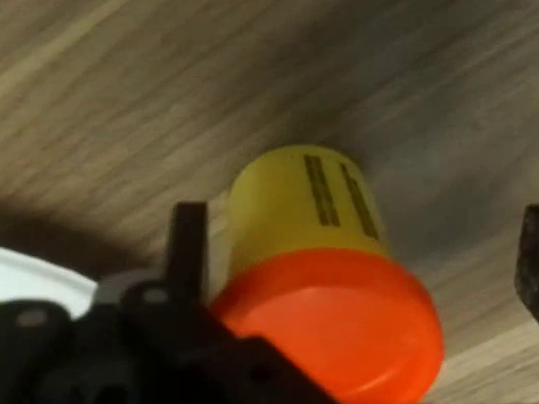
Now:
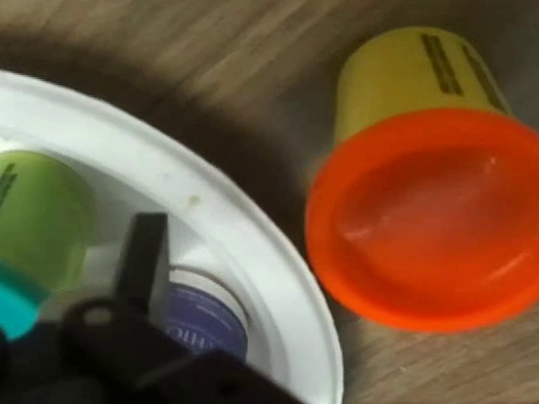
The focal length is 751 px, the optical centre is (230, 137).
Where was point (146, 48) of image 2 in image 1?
[110, 214]
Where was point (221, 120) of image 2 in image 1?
hidden
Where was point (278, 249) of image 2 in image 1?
hidden
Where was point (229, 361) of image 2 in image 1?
on the gripper
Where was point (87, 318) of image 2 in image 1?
on the gripper
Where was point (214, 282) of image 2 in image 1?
out of view
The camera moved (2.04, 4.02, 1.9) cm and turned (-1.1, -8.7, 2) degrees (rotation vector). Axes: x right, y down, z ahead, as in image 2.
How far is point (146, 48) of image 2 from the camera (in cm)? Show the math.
In image 1: (110, 214)
Lens distortion: small
Corrected for the turn = (110, 214) rotated by (1.1, 8.7, -2) degrees = (228, 201)
Parallax in y = 201 − 48 = 153 px
Pixels from centre = 201 − 137 = 64 px
Depth = (focal length × move down − pixels from centre × move ahead) ÷ parallax = (751 × 4.02 − 64 × 1.9) ÷ 153 = (3019.02 − 121.6) ÷ 153 = 2897.42 ÷ 153 = 18.9 cm
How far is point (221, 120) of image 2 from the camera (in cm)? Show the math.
In image 1: hidden, so can't triangulate
Estimated depth ≈ 19.9 cm
